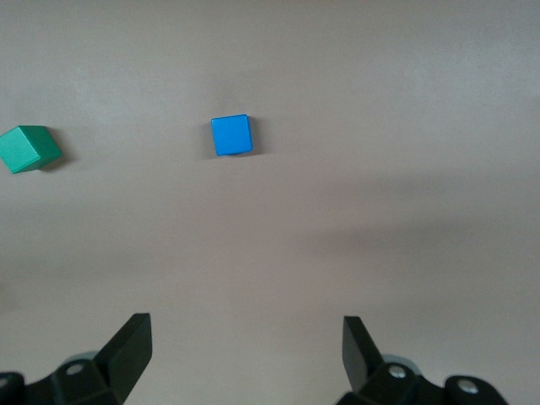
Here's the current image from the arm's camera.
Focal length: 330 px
Question: In a Ken Burns effect going from the blue block near (231, 131) to the green cube near (29, 147), does the view drift left or right?
Answer: Left

Question: Dragging the mouse pointer from the green cube near (29, 147) to the blue block near (231, 131) in this image, which way would it move, right or left?
Answer: Right

